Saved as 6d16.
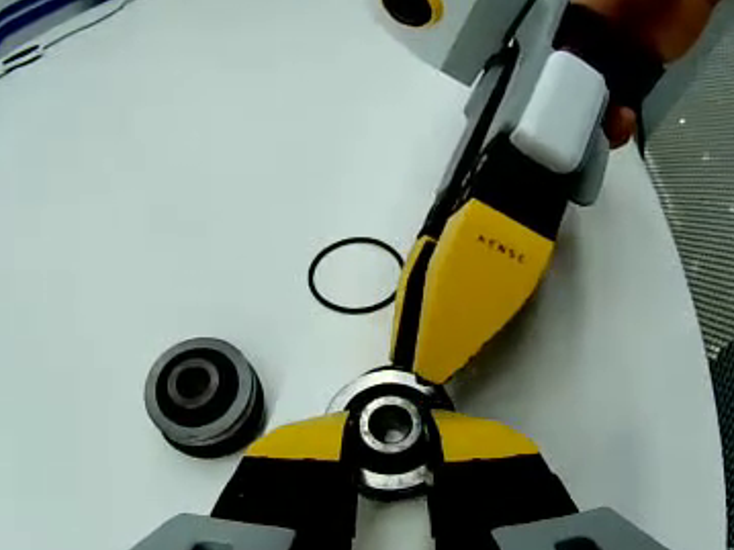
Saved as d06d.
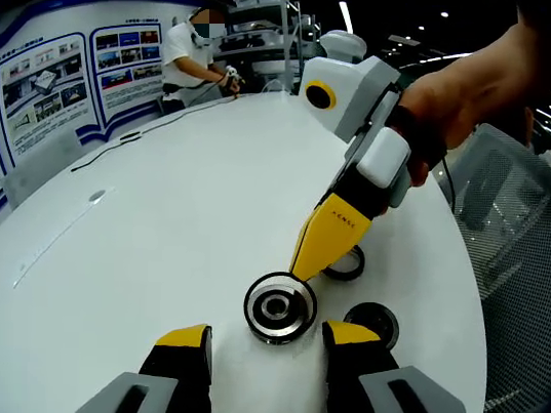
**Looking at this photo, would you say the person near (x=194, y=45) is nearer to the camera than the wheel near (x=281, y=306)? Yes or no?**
no

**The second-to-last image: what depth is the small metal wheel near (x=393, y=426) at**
13.3 centimeters

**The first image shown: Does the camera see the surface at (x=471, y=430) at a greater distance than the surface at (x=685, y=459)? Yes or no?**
no

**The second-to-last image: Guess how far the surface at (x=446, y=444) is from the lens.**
9.4 centimeters

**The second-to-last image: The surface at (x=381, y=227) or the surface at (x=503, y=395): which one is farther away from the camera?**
the surface at (x=381, y=227)

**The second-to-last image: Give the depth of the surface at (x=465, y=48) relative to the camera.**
15.6 centimeters

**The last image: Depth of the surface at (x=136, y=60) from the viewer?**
162.0 centimeters

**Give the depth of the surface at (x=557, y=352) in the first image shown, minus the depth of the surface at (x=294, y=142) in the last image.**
-29.7 centimeters

